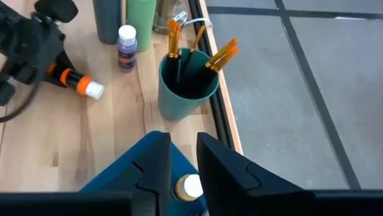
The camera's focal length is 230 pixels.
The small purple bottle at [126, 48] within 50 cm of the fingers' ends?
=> Yes.
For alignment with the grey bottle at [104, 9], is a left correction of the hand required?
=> Yes.
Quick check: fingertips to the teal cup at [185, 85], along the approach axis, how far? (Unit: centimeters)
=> 27.3 cm or so.
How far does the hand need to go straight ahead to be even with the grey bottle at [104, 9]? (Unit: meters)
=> The grey bottle at [104, 9] is 0.328 m ahead.
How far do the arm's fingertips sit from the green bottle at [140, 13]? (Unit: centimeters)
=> About 32.1 cm.
